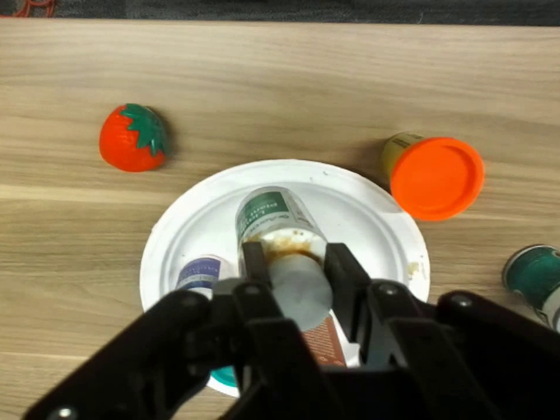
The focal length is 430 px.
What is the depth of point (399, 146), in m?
0.274
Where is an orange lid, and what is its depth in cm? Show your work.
Pixel: (438, 177)
Endpoints: (389, 179), (483, 179)
Size in pixels = 483 - 389 = 94 px
Actual size ≈ 5.4 cm
Depth = focal length × actual size / size in pixels = 430 × 5.4 / 94 = 24.7 cm
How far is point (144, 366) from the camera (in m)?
0.094
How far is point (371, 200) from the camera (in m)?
0.291
